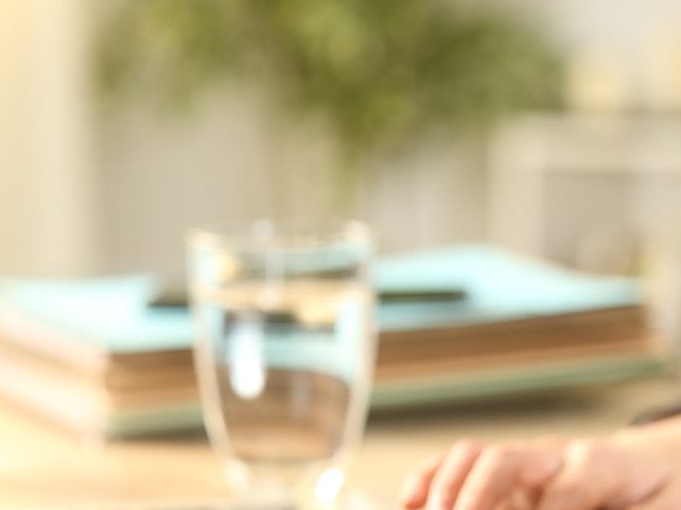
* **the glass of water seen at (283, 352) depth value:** 117 centimeters.
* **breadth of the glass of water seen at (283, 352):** 9 centimeters.
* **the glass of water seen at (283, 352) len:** 13 centimeters.
